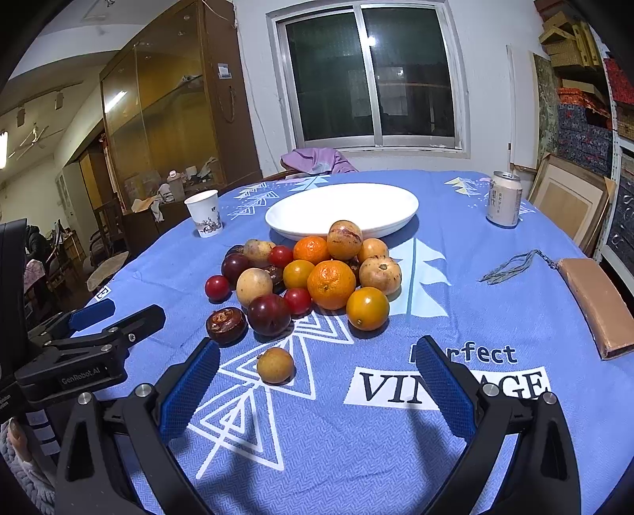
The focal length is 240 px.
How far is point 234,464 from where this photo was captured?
11.7 cm

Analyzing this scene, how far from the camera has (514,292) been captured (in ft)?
0.683

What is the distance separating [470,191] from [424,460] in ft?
1.867

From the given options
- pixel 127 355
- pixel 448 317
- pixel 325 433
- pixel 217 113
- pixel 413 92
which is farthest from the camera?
pixel 413 92

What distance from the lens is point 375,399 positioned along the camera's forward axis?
0.153 m

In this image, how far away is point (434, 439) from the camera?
116mm

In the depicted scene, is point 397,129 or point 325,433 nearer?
point 325,433

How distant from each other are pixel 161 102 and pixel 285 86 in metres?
0.841

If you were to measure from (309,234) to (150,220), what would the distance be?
5.191 feet

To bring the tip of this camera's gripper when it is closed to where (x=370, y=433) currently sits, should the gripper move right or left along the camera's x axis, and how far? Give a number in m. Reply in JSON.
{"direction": "right", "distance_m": 0.033}

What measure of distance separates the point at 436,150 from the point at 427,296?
4.633 feet

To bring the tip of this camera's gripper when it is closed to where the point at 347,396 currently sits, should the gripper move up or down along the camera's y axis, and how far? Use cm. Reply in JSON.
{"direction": "down", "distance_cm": 5.5}

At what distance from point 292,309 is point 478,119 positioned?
156.4cm

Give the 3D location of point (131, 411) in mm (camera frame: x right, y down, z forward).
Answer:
(-59, 44, 50)

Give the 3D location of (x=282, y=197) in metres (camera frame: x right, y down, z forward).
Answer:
(-0.095, -0.191, 0.612)

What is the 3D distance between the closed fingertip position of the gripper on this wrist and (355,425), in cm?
7.1

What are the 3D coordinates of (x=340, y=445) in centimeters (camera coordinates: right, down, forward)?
(1.4, 11.2, 12.7)

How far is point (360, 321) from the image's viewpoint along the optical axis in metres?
0.196

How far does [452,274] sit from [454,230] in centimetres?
12.8

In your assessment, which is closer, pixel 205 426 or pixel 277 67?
pixel 205 426

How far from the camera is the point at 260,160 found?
155.0 cm

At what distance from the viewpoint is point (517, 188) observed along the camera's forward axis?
28.8 cm

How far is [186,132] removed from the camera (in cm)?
116.8

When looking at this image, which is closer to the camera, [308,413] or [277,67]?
[308,413]

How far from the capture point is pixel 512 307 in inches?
7.58

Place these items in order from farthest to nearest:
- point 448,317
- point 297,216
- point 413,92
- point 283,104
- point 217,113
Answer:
point 283,104
point 413,92
point 217,113
point 297,216
point 448,317

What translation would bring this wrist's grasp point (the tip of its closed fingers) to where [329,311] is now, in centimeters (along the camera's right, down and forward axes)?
(0.9, 0.5, 11.2)
